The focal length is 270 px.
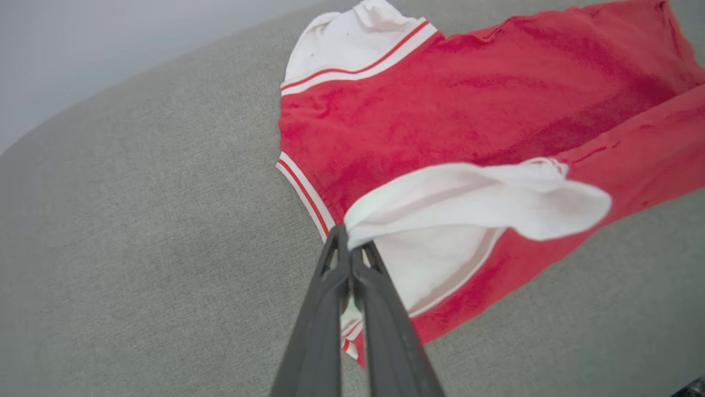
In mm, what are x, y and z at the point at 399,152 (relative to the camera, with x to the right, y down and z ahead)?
(42, -32, 234)

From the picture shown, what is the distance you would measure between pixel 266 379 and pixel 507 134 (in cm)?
28.0

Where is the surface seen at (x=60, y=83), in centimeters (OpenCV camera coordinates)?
(-43.5, -15.9, 38.1)

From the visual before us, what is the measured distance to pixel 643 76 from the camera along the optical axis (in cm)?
23.5

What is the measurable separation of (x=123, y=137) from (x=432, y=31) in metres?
0.329

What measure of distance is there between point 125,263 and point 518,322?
333 mm

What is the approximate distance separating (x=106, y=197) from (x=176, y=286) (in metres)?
0.120

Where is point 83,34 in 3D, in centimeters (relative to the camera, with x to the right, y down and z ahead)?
(-35.6, -20.7, 33.9)

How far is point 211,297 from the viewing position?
0.217 meters

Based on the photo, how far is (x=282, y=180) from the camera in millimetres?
240

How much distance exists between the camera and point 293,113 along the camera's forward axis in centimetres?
24.7

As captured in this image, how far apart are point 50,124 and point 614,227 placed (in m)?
0.592

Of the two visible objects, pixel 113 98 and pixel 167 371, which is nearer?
pixel 167 371

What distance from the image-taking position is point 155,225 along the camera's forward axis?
0.238 m

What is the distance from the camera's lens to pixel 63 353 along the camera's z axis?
21.9 cm

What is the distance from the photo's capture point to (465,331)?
0.206 metres

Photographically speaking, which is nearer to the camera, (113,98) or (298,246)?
(298,246)

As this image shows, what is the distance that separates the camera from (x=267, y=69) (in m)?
0.285

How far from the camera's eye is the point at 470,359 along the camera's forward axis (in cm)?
20.4

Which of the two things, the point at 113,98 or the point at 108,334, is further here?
the point at 113,98

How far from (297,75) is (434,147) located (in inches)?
5.70
